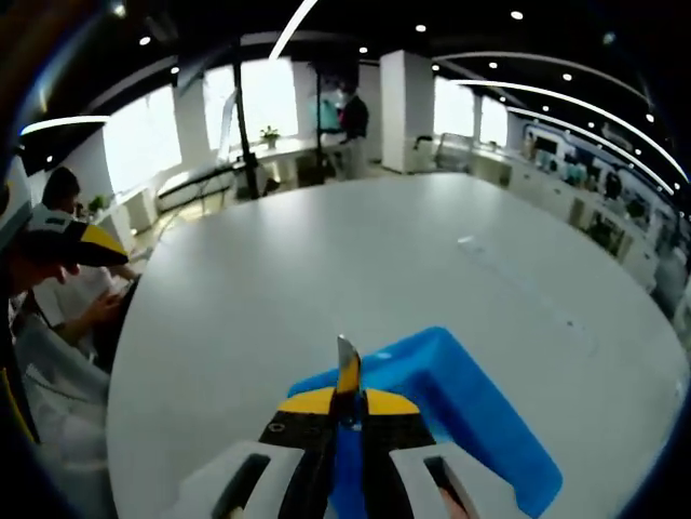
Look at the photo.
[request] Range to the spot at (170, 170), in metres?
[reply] 2.690 m
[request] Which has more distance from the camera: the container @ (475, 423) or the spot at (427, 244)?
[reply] The spot at (427, 244)
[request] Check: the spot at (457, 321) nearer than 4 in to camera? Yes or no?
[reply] No
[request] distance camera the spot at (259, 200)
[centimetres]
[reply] 58.2 cm
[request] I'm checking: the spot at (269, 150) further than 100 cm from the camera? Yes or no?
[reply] Yes
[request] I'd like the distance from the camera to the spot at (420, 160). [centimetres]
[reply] 281.3 cm
